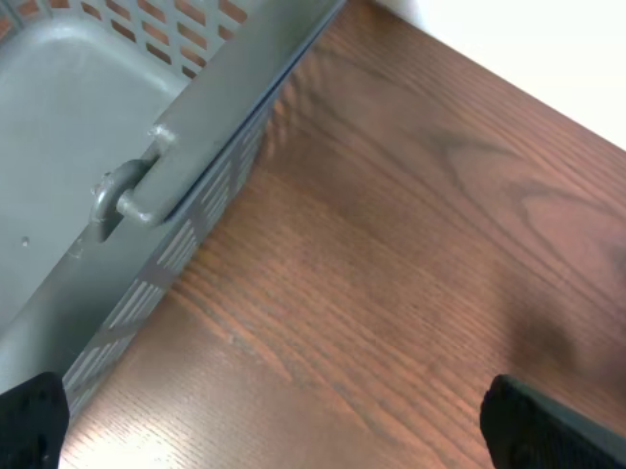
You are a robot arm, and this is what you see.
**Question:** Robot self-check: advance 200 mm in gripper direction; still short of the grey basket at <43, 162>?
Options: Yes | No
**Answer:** Yes

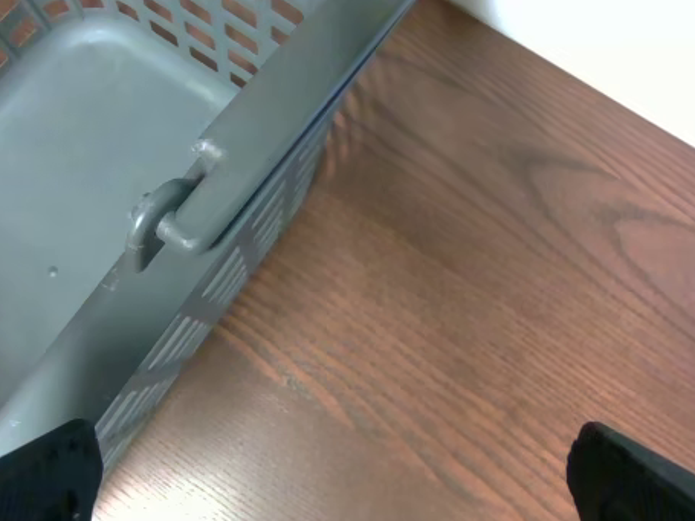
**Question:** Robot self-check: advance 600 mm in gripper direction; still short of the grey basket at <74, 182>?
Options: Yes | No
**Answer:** No

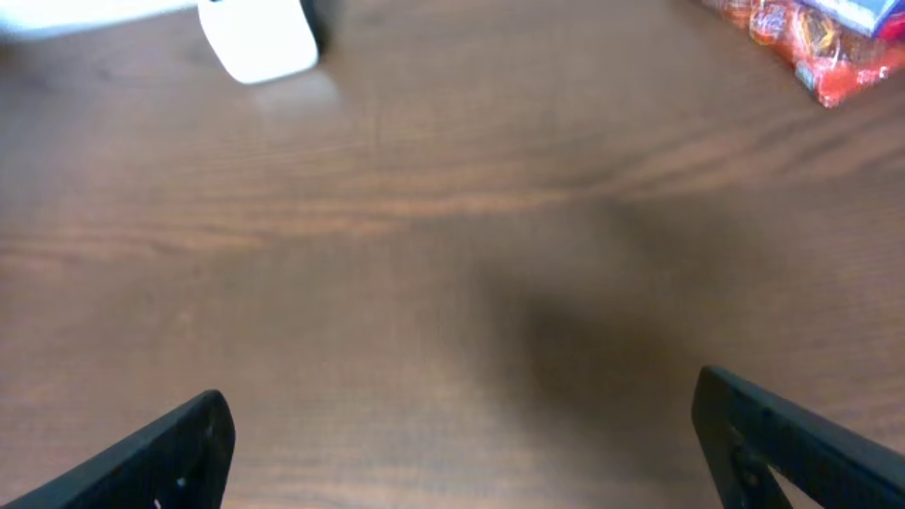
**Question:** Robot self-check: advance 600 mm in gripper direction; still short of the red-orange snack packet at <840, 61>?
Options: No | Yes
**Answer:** No

